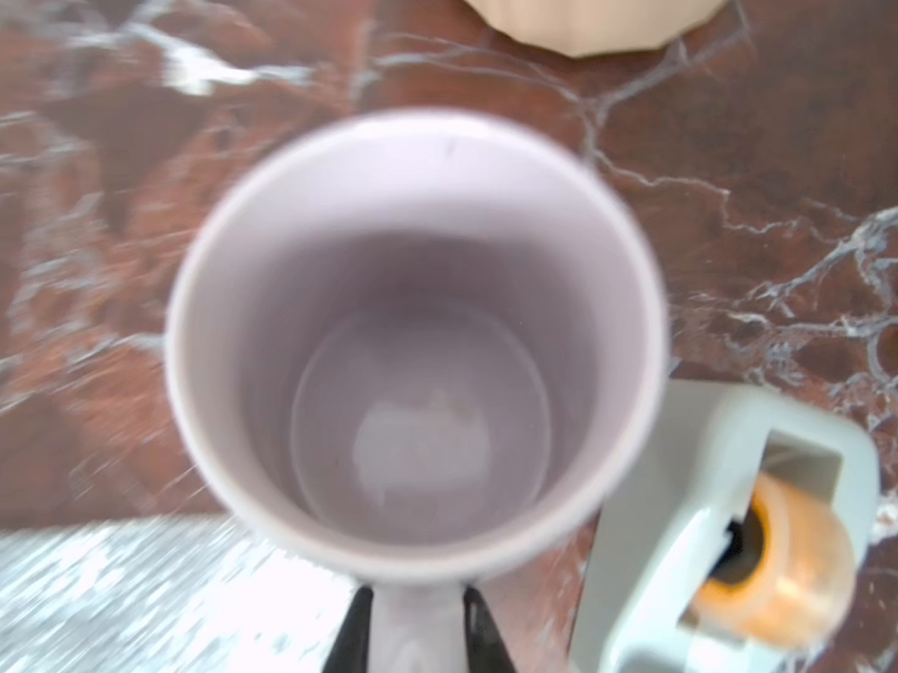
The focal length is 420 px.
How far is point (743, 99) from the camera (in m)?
0.18
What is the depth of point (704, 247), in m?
0.18
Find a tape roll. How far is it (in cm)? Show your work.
Location: (775, 595)
Edges: (753, 637), (824, 502)
Span in the image = sqrt((824 - 753)^2 + (637 - 502)^2) = 153 px
True span ≈ 4.2 cm
Depth = focal length * true span / span in the image = 420 * 4.2 / 153 = 11.5 cm
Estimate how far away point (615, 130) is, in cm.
18.4
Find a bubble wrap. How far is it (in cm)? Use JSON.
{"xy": [155, 626], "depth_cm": 17.6}
